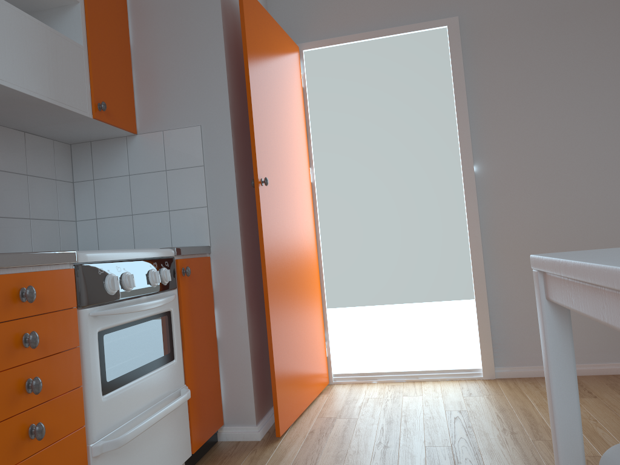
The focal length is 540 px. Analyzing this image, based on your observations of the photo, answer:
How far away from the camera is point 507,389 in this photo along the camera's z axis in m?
2.76

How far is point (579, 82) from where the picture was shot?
294cm

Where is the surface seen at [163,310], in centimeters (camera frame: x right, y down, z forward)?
(-47, 30, 192)

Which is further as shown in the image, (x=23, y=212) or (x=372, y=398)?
(x=372, y=398)

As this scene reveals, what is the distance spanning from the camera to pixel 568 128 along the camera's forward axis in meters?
2.95

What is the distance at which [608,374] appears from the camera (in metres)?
2.86

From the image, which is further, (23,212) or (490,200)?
(490,200)

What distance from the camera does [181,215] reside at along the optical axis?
2.45 metres

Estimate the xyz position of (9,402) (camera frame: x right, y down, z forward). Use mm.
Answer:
(-623, 386, 1177)

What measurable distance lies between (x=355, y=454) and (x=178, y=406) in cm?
72

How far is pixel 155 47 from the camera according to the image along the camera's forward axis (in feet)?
8.20

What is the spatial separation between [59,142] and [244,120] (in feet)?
2.87

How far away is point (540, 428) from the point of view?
218 centimetres

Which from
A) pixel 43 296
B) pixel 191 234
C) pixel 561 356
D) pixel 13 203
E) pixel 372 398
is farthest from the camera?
pixel 372 398

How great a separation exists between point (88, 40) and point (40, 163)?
23.0 inches

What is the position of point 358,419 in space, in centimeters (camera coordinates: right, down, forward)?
(30, 90, 250)

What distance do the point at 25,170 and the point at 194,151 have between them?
28.0 inches

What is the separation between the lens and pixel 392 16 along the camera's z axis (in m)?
3.17

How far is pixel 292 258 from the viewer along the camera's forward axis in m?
2.71

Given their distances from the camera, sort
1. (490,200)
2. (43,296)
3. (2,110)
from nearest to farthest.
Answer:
(43,296), (2,110), (490,200)

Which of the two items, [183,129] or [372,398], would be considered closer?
[183,129]

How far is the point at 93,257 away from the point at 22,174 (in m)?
0.96

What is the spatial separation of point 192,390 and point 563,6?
279 centimetres
